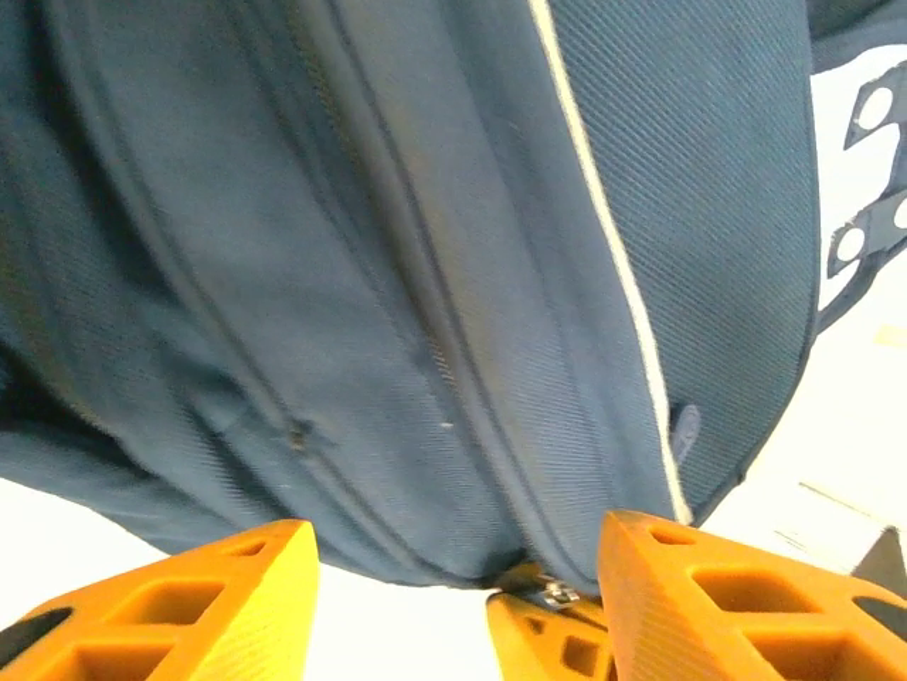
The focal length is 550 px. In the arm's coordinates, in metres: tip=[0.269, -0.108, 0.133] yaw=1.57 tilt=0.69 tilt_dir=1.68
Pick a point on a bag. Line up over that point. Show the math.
Bag: pixel (237, 275)
Going straight down, the gripper lands at: (319, 421)
Offset right in the image ≈ -0.013 m
Offset up in the image ≈ 0.036 m
Image right, in the arm's axes = (cos(yaw), sin(yaw)) = (cos(1.57), sin(1.57)) = (0.001, 1.000)
Image up, in the arm's axes = (-sin(yaw), cos(yaw)) = (-1.000, 0.001)
Move = offset right × image right + offset up × image up = -0.013 × (0.001, 1.000) + 0.036 × (-1.000, 0.001) = (-0.036, -0.013) m
New position = tip + move = (0.269, -0.108) + (-0.036, -0.013) = (0.233, -0.121) m
Distance to move = √((-0.036)² + (-0.013)²) = 0.038 m
Lined up before moving (within 0.02 m)? 0.038 ≥ 0.02, so no
